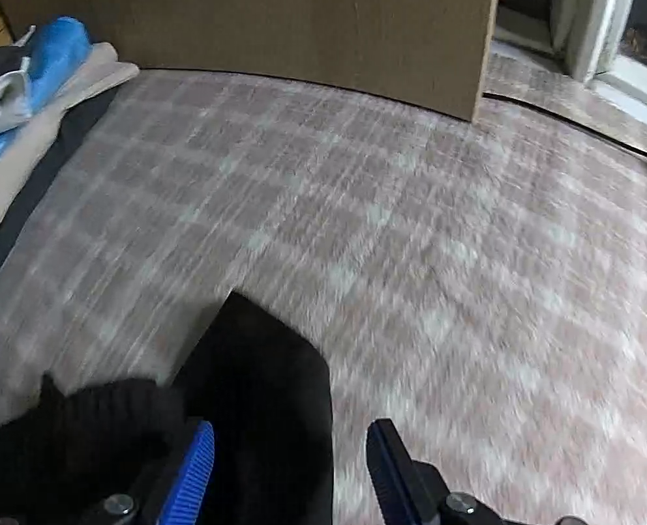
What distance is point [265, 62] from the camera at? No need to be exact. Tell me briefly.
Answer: Point [265, 62] sits 29 cm from the camera.
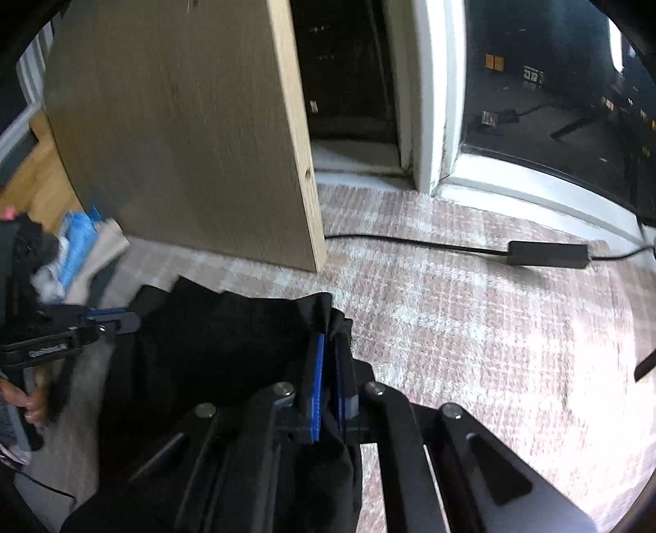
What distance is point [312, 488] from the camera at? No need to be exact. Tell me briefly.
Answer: Point [312, 488] sits 10 cm from the camera.
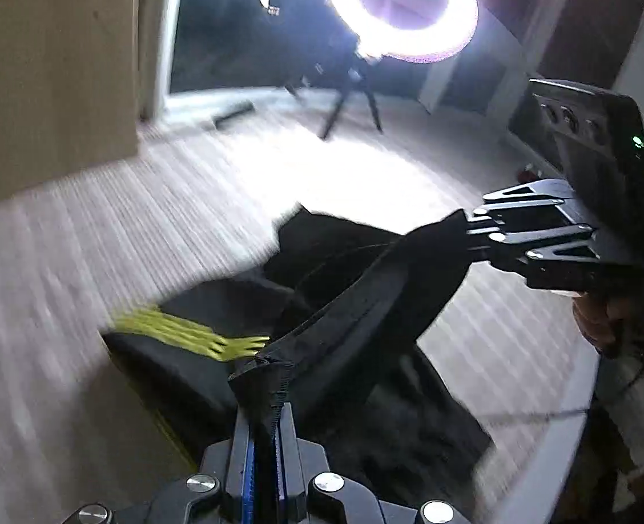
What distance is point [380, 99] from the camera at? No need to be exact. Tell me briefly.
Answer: Point [380, 99] sits 97 cm from the camera.
